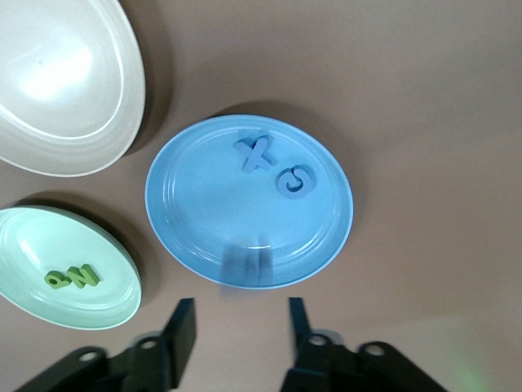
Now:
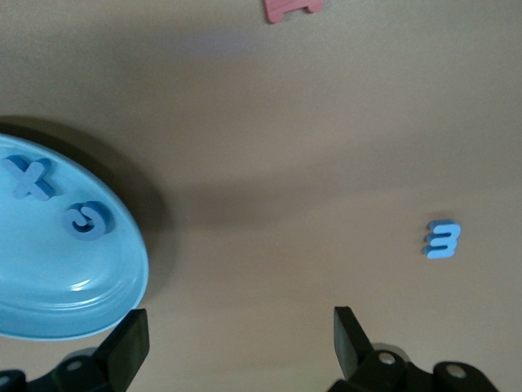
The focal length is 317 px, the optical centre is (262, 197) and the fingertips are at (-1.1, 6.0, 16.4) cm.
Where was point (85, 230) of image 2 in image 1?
[296, 190]
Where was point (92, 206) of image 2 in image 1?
[300, 167]
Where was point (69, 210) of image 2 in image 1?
[284, 174]
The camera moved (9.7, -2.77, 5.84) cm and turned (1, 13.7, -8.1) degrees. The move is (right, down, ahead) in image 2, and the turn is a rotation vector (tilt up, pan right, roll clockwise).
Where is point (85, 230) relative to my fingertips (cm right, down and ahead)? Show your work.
Same point in image 1: (296, 190)
Lens distortion: small
Corrected for the turn = (296, 190) rotated by (-1, -13.7, 8.1) degrees = (220, 195)
Parallax in x = 220 − 85 = 135 px
Pixels from centre = 220 − 262 = -42 px
Depth = (focal length × move right − pixels from centre × move ahead) ÷ parallax = (317 × 9.7 − (-42) × 5.84) ÷ 135 = (3074.9 − (-245.28)) ÷ 135 = 3320.18 ÷ 135 = 24.6 cm
Right of the camera ≈ -13.9 cm
Down from the camera ≈ 2.6 cm
From the fingertips = (right, down, depth) − fingertips = (-13.9, 2.6, 24.6) − (-1.1, 6.0, 16.4) = (-12.8, -3.4, 8.2) cm
Would the fingertips close on that exact spot? no
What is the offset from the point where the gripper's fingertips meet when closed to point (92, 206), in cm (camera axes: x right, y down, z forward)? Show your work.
Same point in image 1: (300, 167)
Lens distortion: small
Corrected for the turn = (300, 167) rotated by (-1, -13.7, 8.1) degrees = (228, 173)
Parallax in x = 228 − 92 = 136 px
Pixels from centre = 228 − 262 = -34 px
Depth = (focal length × move right − pixels from centre × move ahead) ÷ parallax = (317 × 9.7 − (-34) × 5.84) ÷ 136 = (3074.9 − (-198.56)) ÷ 136 = 3273.46 ÷ 136 = 24.1 cm
Right of the camera = (x − centre x) × depth ÷ focal length = (92 − 262) × 24.1 ÷ 317 = -12.9 cm
Down from the camera = (y − centre y) × depth ÷ focal length = (206 − 197) × 24.1 ÷ 317 = 0.7 cm
From the fingertips = (right, down, depth) − fingertips = (-12.9, 0.7, 24.1) − (-1.1, 6.0, 16.4) = (-11.8, -5.3, 7.7) cm
Would the fingertips close on that exact spot? no
